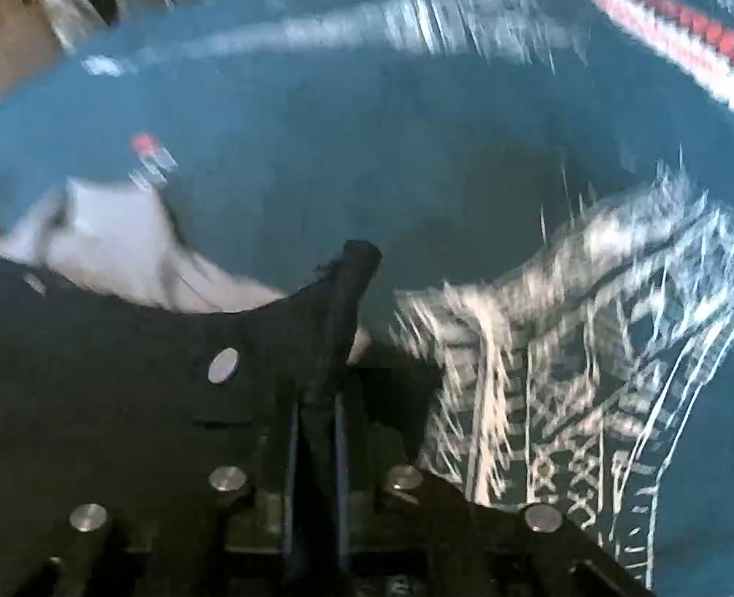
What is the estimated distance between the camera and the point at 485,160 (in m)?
0.267

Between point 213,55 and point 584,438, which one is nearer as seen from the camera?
point 584,438

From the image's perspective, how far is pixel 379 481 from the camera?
0.080 meters

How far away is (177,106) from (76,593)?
469 millimetres

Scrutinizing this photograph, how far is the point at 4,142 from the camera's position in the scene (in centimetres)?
48.0

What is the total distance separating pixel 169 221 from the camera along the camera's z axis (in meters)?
0.279

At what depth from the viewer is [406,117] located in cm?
31.8

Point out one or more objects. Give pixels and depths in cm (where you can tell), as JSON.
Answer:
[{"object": "bedspread", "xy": [651, 366], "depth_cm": 15.9}, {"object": "trousers", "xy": [31, 417]}]

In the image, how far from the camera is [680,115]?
259 mm

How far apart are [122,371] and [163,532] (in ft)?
0.538

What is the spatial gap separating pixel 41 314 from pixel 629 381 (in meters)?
0.311

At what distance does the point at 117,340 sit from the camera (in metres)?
0.212

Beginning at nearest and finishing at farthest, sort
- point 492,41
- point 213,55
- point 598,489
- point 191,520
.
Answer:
point 191,520 < point 598,489 < point 492,41 < point 213,55

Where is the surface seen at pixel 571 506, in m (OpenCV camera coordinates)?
(0.077, 0.075, 0.140)

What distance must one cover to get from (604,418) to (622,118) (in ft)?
0.745

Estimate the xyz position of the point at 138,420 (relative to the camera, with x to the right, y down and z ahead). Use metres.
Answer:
(-0.103, 0.057, 0.182)

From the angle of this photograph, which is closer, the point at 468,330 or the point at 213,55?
the point at 468,330

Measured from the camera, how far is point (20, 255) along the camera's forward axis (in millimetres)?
272
